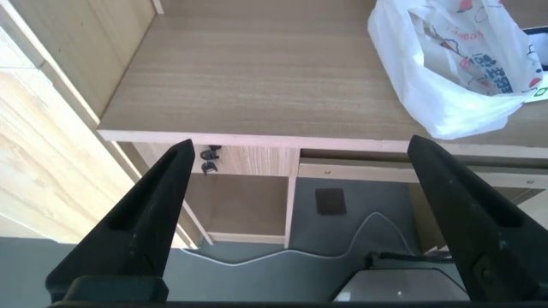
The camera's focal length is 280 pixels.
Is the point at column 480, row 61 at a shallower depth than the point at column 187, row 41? Yes
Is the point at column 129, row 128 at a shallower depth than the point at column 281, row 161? Yes
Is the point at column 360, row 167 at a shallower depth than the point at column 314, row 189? Yes
